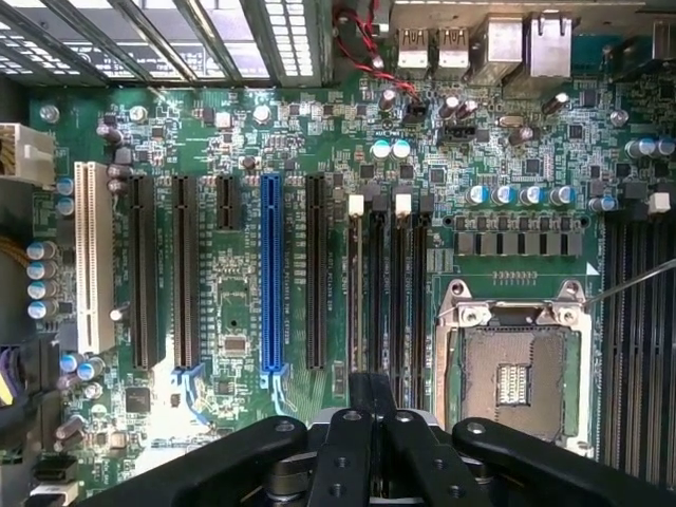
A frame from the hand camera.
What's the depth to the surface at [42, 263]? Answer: The camera's distance to the surface at [42, 263] comes out to 19.0 centimeters.
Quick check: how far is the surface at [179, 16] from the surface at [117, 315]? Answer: The surface at [117, 315] lies at a distance from the surface at [179, 16] of about 12.6 centimeters.
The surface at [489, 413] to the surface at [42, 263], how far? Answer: Between the surface at [489, 413] and the surface at [42, 263], the distance is 22.2 centimeters.
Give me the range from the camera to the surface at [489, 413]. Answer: The photo places the surface at [489, 413] at a depth of 20.1 centimeters.
